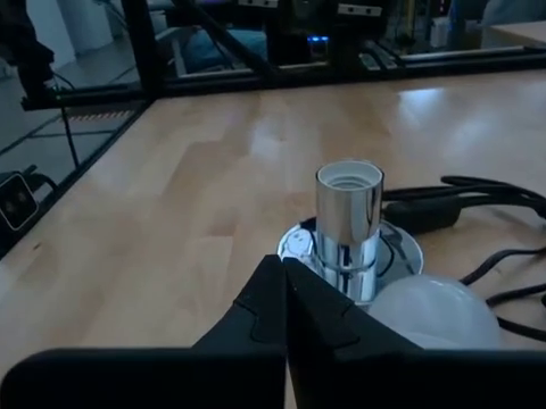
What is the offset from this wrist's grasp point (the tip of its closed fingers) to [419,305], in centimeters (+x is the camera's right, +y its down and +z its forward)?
(6.7, 2.9, 7.1)

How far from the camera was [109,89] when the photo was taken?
2.336ft

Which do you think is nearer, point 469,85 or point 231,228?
point 231,228

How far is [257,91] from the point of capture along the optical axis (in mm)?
696

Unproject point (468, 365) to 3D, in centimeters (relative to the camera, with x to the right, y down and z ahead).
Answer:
(1.9, 1.5, 3.6)

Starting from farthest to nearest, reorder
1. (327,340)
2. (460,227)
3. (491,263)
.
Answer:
(460,227) → (491,263) → (327,340)

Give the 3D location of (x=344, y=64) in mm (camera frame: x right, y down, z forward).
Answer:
(124, -247, 663)

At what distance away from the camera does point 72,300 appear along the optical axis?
10.35 inches

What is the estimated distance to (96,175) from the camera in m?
0.441

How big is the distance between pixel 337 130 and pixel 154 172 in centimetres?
24.4

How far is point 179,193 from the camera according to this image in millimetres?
388

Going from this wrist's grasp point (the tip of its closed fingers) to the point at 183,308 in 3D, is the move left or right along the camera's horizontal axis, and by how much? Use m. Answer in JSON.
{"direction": "left", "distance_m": 0.064}

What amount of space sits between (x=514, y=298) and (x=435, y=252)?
0.188ft

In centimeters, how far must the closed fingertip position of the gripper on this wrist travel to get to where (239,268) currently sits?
17.8

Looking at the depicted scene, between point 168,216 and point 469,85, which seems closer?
point 168,216

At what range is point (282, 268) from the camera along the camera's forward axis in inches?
3.77

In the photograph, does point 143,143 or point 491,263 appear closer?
point 491,263

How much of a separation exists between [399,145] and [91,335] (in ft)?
1.239

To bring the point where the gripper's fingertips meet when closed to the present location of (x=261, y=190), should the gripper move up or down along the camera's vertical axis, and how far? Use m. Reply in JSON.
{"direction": "up", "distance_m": 0.034}

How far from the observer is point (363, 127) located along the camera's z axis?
1.647ft

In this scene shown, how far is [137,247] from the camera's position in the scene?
314mm

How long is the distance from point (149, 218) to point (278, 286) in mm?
293

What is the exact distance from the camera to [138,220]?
0.347 meters

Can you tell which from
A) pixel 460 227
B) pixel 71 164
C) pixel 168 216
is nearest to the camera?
pixel 460 227

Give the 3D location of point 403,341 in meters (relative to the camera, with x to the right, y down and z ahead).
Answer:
(0.021, 0.023, 0.062)

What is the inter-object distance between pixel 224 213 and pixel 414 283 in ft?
0.655

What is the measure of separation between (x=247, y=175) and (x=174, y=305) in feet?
0.632
